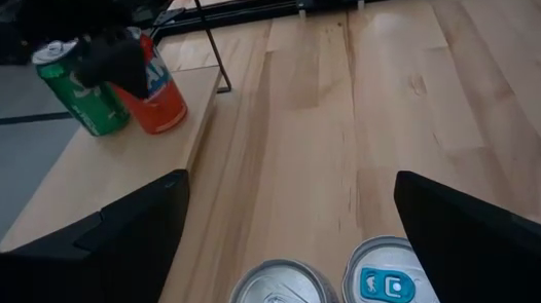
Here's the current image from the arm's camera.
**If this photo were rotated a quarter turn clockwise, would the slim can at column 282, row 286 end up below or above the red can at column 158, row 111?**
below

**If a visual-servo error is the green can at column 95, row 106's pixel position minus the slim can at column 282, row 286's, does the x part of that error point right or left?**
left

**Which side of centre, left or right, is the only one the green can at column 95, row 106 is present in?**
left

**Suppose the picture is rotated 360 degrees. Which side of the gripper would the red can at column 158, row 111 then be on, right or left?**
left

